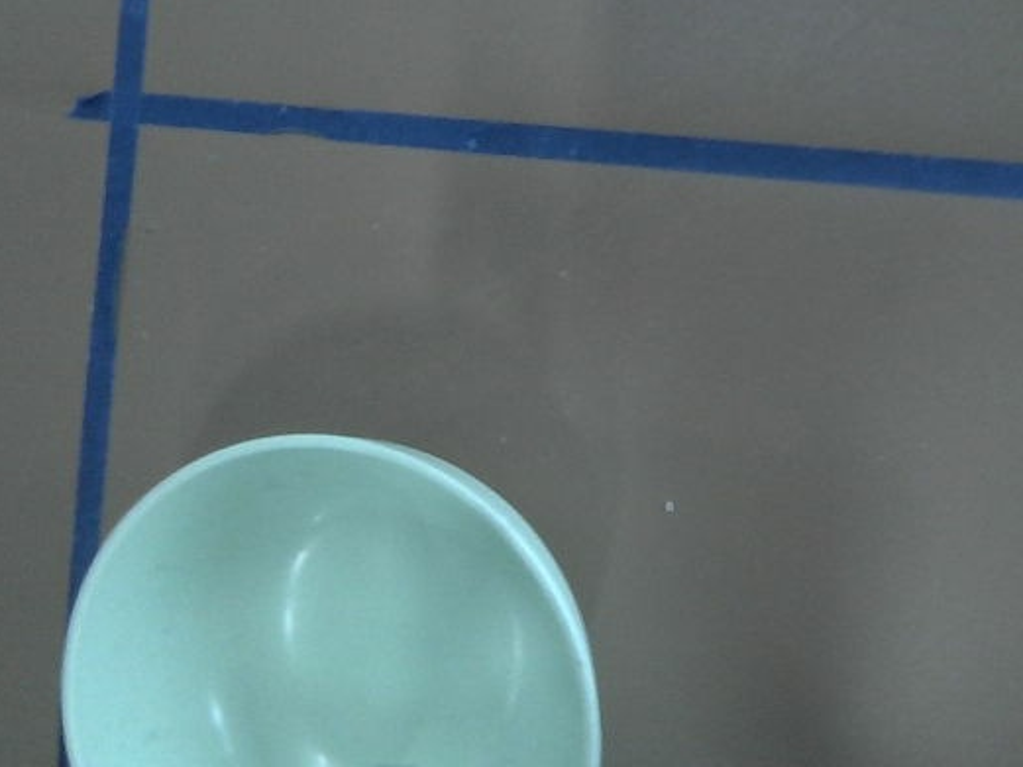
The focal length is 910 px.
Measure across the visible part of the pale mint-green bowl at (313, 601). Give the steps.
True size ≈ 13.1 cm
Edge pixels: (77, 601), (574, 601)
Size in the image = 574 − 77 = 497 px
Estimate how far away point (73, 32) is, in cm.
28.8
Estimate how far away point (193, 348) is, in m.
0.283
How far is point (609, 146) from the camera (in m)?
0.263
